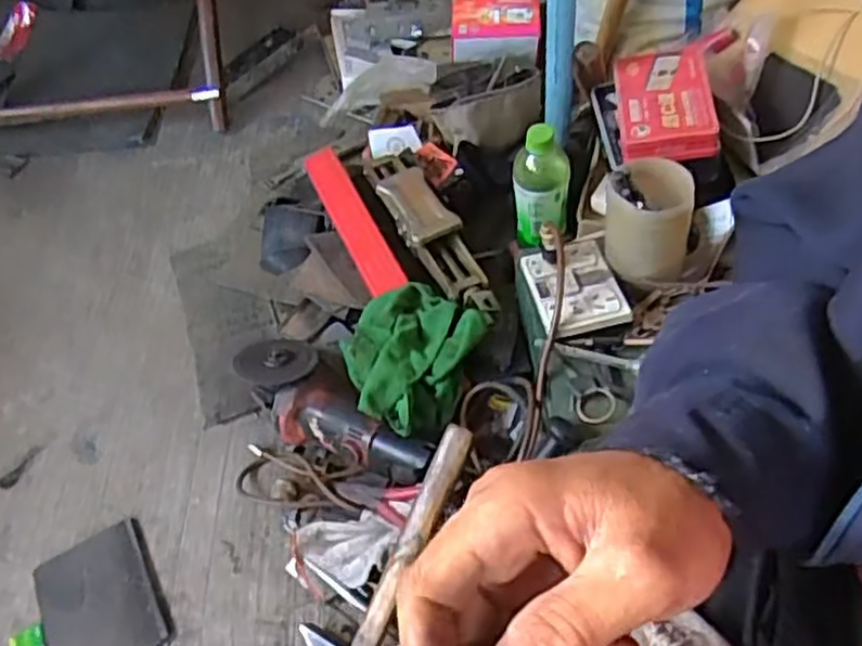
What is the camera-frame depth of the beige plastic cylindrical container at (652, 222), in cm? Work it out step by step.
Edges: (647, 157), (647, 287)
True size parallel to the image plane: about 13.4 cm
Size in the image = 287 - 157 = 130 px
Focal length: about 770 px
Depth = focal length * true size / size in the image = 770 * 13.4 / 130 = 79.4 cm
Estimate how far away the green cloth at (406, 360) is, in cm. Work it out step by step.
Edges: (438, 292), (376, 418)
True size parallel to the image plane: about 16.0 cm
Size in the image = sqrt((438 - 376)^2 + (418 - 292)^2) = 140 px
Depth = focal length * true size / size in the image = 770 * 16.0 / 140 = 88.0 cm
